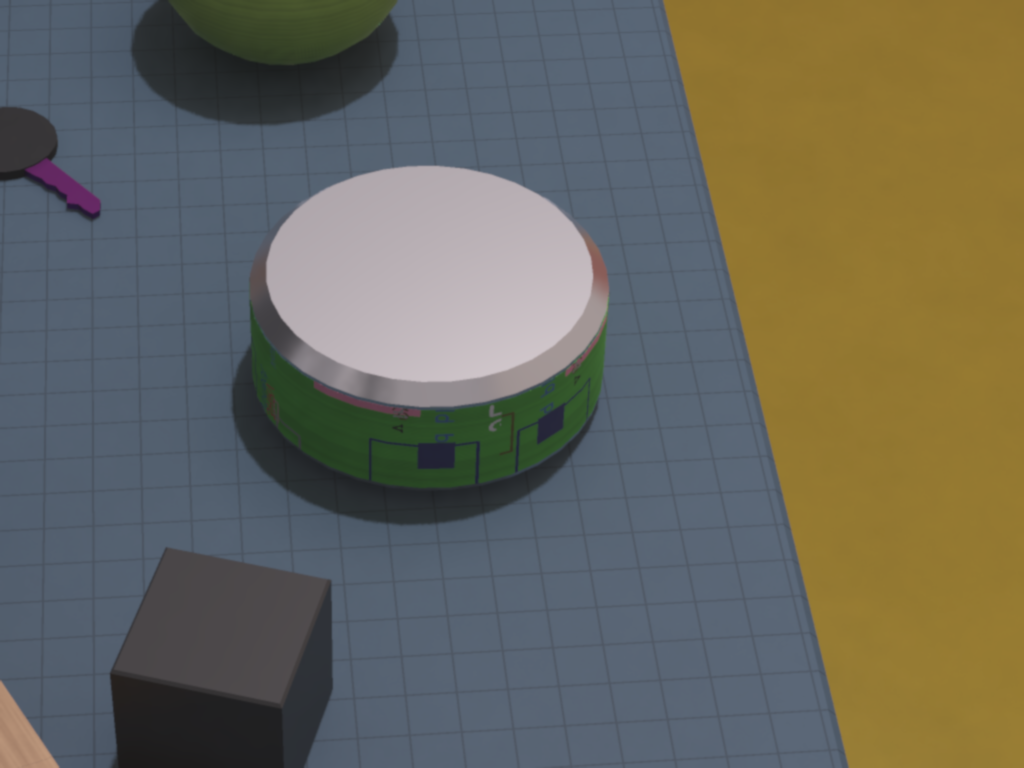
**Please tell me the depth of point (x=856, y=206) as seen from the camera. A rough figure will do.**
about 200 centimetres

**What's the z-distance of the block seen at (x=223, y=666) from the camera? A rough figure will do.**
about 59 centimetres

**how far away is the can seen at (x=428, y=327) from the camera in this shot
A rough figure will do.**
about 67 centimetres

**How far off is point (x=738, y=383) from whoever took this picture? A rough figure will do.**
about 71 centimetres

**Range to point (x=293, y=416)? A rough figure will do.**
about 68 centimetres

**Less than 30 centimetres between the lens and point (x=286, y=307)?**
no

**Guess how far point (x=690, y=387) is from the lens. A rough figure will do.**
about 71 centimetres

